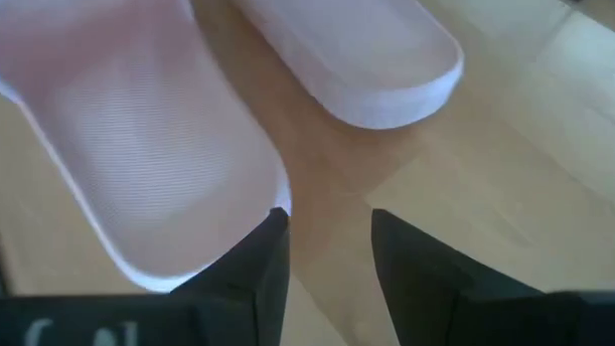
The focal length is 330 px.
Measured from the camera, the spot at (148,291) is 5.5 in away.
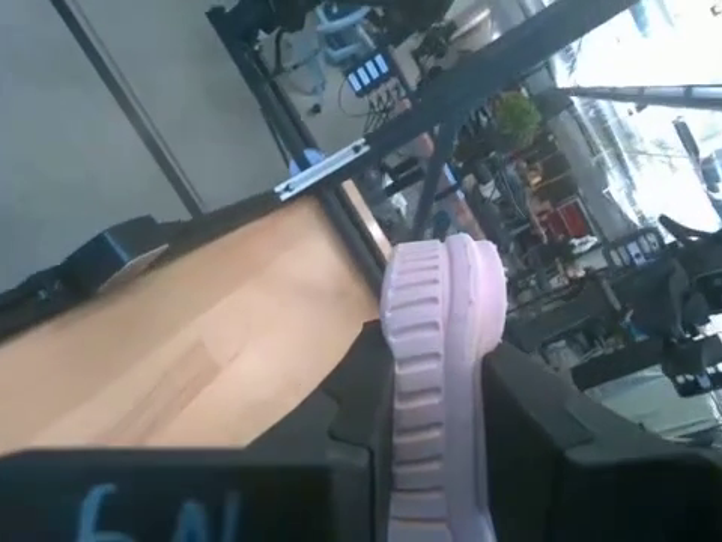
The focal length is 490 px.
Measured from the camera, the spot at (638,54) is 154.3 in away.
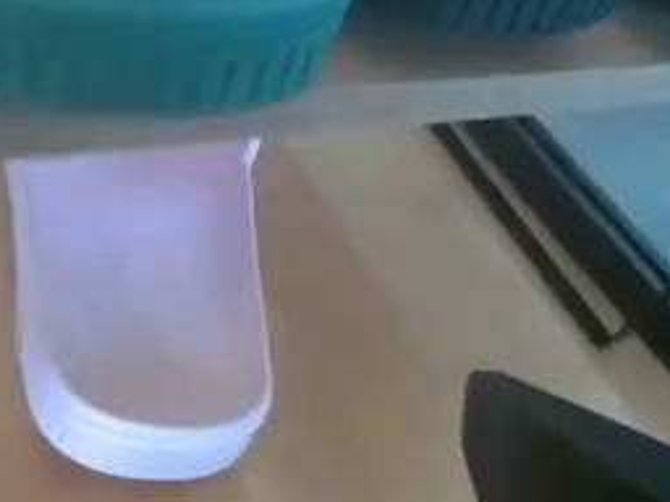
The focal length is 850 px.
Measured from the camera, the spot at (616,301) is 15.4 in away.
